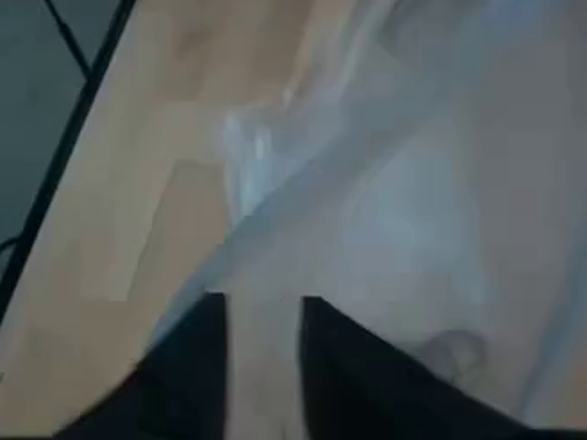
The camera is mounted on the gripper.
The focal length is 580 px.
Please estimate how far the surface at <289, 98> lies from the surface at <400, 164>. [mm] 114 mm
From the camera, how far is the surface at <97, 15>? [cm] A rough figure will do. 61 cm
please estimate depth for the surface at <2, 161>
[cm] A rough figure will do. 155 cm
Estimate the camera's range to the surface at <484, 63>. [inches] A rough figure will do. 18 in
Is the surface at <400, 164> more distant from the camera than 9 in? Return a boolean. true
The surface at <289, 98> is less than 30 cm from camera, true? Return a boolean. false
